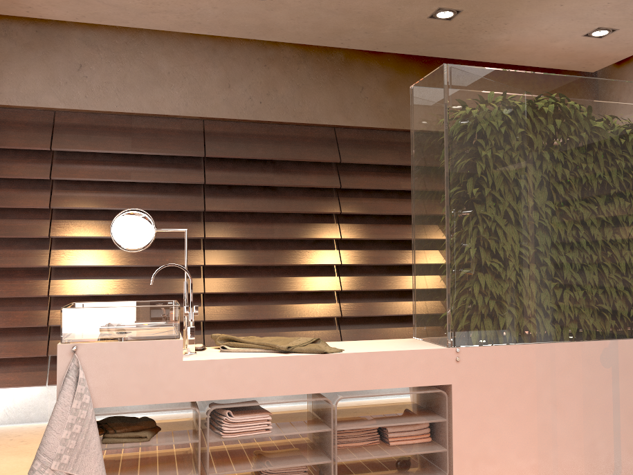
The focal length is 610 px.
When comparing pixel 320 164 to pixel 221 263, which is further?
pixel 320 164

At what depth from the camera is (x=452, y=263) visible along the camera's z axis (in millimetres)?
2558

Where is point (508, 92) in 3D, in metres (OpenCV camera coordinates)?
(0.84, -0.63, 2.66)

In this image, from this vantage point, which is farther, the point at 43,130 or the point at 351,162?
the point at 351,162

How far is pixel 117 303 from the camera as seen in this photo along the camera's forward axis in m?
2.53

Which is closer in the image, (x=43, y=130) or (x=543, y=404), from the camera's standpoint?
(x=543, y=404)

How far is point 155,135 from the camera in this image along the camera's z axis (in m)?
4.25

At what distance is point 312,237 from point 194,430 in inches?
86.9

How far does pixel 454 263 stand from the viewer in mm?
2562

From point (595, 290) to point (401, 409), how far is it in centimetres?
103

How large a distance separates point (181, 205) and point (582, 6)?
9.32 ft

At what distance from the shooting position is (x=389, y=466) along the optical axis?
2679 mm

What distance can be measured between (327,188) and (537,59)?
1.87 metres

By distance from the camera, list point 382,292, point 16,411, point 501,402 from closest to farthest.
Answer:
1. point 501,402
2. point 16,411
3. point 382,292

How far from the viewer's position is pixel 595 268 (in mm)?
2741

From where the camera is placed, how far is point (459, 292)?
2.56 m

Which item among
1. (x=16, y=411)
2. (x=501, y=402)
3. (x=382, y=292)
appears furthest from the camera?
(x=382, y=292)

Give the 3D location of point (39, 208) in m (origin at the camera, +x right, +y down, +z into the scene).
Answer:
(-1.82, -0.19, 4.07)

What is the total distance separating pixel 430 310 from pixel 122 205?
7.71 feet

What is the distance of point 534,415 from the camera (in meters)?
2.63

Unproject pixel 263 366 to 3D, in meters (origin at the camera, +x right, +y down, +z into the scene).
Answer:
(-0.20, 0.49, 2.34)

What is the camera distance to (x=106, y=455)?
8.17 ft

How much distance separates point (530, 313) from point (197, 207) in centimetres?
242
